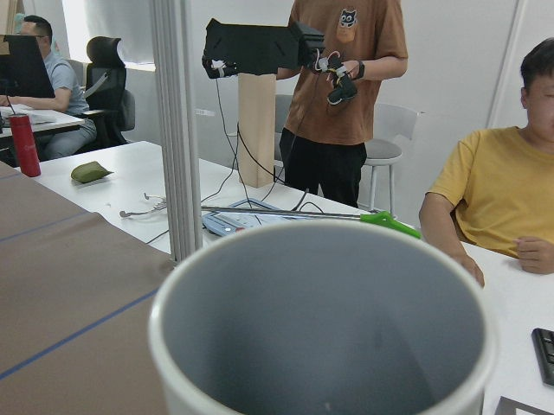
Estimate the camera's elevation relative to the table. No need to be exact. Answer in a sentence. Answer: The camera is 0.44 m above the table.
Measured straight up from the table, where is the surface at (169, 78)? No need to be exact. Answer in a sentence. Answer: Measured up from the table, the surface at (169, 78) is at 0.37 m.
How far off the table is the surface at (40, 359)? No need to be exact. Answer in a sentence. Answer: The surface at (40, 359) is 0.00 m above the table.
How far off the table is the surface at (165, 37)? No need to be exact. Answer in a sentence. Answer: The surface at (165, 37) is 0.43 m above the table.
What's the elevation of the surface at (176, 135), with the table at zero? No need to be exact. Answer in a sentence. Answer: Relative to the table, the height of the surface at (176, 135) is 0.28 m.
